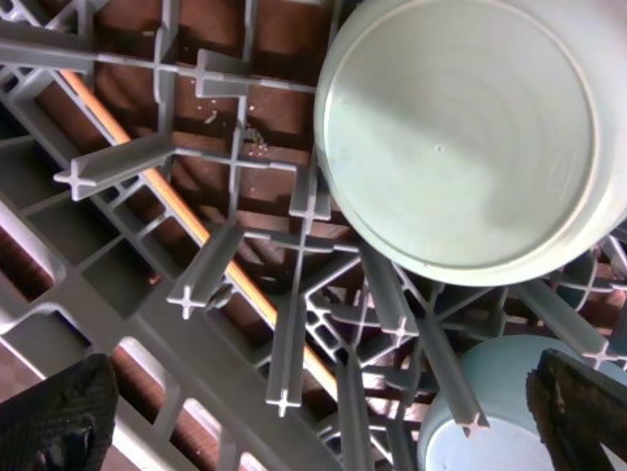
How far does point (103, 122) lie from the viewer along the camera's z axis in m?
0.206

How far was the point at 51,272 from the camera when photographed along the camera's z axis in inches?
6.92

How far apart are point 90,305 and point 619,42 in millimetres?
198

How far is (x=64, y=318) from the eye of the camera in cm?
16.9

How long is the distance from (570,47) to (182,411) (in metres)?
0.211

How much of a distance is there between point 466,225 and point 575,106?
0.043 metres

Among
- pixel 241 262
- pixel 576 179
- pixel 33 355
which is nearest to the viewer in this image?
pixel 576 179

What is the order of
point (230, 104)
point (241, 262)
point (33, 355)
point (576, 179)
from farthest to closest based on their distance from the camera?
point (241, 262) → point (230, 104) → point (33, 355) → point (576, 179)

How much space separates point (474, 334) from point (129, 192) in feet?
0.656

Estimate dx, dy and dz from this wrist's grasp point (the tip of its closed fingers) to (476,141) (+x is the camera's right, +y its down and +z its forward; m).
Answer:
(0.044, -0.060, 0.021)

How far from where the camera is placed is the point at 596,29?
0.093 meters

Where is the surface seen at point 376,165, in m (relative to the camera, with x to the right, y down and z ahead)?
(0.020, -0.023, 0.137)

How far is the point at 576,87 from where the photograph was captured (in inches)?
3.83

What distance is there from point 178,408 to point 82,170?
110 mm

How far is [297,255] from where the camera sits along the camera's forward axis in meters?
0.237

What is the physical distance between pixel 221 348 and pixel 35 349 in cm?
10.2

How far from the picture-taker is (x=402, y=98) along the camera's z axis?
12.2 centimetres

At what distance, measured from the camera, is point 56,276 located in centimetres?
17.5

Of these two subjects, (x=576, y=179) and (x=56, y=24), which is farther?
(x=56, y=24)

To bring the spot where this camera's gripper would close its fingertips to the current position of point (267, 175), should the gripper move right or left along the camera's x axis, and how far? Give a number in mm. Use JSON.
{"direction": "left", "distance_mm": 24}

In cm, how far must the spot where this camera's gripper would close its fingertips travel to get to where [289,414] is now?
17.7

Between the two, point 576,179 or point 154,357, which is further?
point 154,357

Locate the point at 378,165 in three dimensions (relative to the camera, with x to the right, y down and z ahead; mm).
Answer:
(21, -23, 137)

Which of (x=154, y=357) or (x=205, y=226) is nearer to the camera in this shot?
(x=154, y=357)

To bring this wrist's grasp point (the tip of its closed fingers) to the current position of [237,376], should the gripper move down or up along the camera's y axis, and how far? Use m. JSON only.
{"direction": "down", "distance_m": 0.043}

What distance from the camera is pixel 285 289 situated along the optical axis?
0.245 metres

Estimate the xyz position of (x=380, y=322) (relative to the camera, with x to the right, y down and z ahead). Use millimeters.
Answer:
(25, 32, 156)
